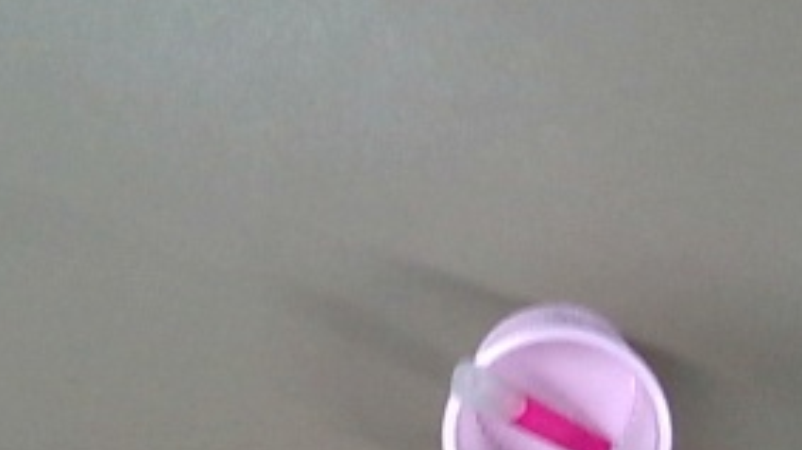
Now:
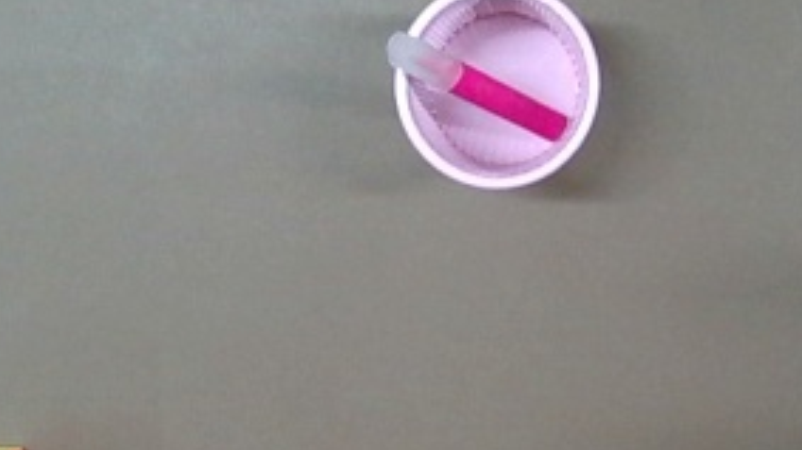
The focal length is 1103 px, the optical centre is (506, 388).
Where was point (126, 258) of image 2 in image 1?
[91, 428]
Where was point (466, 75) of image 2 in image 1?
[527, 409]
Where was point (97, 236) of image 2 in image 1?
[68, 396]
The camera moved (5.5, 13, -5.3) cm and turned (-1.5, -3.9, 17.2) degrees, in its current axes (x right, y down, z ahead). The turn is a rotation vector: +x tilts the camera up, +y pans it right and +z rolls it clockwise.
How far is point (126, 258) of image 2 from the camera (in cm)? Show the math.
Match in image 1: (91, 428)
Lens distortion: small
Corrected for the turn = (91, 428) rotated by (1.5, 3.9, -17.2) degrees = (199, 506)
Shift in y = 506 - 258 = 248 px
Pixels from centre = 506 - 388 = 118 px
Depth = (focal length · move down - pixels from centre · move ahead) / shift = (1103 · 13 - 118 · (-5.3)) / 248 = (14339 - (-625.4)) / 248 = 14964.4 / 248 = 60.3 cm
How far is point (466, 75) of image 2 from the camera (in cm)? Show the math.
Match in image 1: (527, 409)
Lens distortion: small
Corrected for the turn = (527, 409) rotated by (1.5, 3.9, -17.2) degrees = (602, 362)
Shift in y = 362 - 75 = 287 px
Pixels from centre = 362 - 388 = -26 px
Depth = (focal length · move down - pixels from centre · move ahead) / shift = (1103 · 13 - (-26) · (-5.3)) / 287 = (14339 - 137.8) / 287 = 14201.2 / 287 = 49.5 cm
